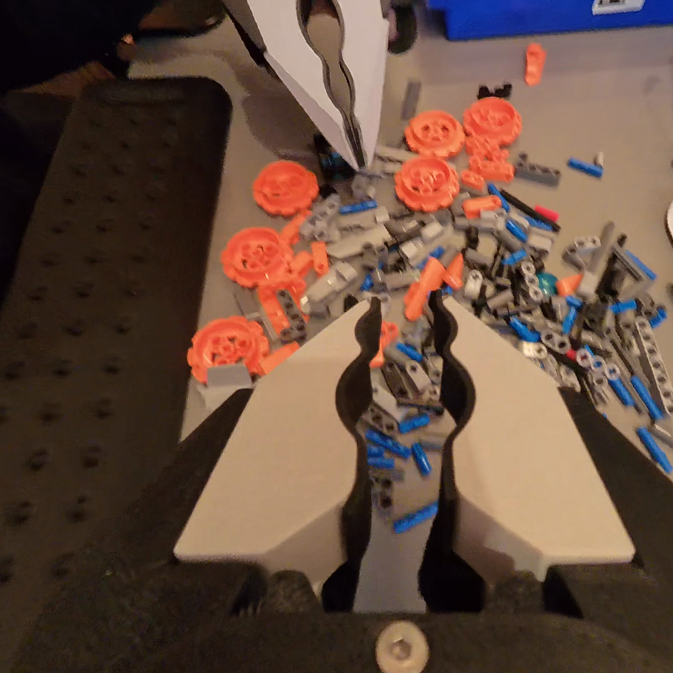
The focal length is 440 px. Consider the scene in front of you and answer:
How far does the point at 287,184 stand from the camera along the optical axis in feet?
0.953

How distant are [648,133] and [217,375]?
1.077 ft

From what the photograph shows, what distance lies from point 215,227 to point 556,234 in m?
0.210

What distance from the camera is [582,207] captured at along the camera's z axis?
266 mm

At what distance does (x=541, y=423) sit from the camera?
7.9cm

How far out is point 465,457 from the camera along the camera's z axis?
0.075 meters

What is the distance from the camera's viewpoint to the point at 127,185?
0.288 metres

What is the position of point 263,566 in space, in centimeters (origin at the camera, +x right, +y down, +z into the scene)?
(-1.0, 3.2, 6.4)

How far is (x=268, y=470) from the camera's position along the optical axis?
78mm

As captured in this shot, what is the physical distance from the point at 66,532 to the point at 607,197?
0.340m

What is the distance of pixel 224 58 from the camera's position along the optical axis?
0.368 metres

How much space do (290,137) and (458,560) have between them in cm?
28.5

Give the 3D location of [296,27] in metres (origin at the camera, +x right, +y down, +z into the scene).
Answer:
(-0.016, -0.140, 0.210)

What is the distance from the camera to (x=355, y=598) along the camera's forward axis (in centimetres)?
19.0

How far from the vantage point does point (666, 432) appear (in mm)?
193

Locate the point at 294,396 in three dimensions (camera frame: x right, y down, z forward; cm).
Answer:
(-0.8, 1.3, 9.4)
